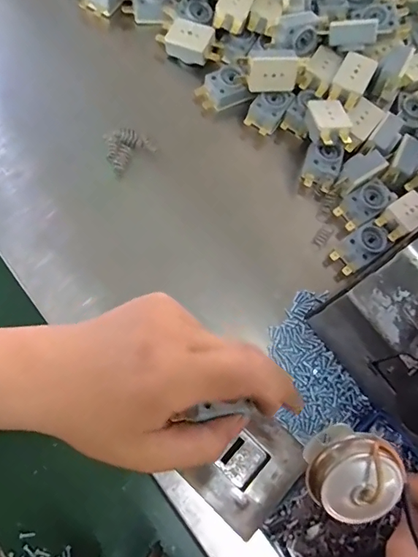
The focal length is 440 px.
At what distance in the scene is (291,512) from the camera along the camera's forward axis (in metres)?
0.28

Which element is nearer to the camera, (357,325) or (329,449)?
(329,449)

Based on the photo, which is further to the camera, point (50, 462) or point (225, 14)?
point (225, 14)

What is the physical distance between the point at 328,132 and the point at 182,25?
16.2cm

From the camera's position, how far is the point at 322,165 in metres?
0.36

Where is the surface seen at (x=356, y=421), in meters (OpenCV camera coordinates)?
(0.102, 0.099, 0.306)

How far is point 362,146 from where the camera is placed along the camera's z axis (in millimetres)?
370

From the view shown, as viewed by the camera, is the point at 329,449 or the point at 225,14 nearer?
the point at 329,449

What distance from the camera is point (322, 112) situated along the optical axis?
352mm

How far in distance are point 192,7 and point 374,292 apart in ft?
0.99

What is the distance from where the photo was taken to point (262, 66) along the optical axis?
0.35 metres

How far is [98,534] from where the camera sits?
289 mm

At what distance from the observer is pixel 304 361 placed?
0.32 m

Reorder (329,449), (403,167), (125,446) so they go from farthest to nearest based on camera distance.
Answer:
(403,167), (125,446), (329,449)

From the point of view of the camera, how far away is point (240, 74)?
14.62 inches

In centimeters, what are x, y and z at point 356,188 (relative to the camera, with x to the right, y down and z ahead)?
(11.9, -7.2, 35.6)

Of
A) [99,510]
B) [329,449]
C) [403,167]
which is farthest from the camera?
[403,167]

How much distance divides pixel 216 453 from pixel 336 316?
113 mm

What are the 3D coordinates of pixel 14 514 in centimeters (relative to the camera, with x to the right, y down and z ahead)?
(-12.7, 15.5, 28.9)

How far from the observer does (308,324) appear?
1.069 feet

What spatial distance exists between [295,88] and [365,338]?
0.743 ft

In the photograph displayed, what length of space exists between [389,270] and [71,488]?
251 millimetres

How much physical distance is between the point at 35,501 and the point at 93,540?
0.05 meters
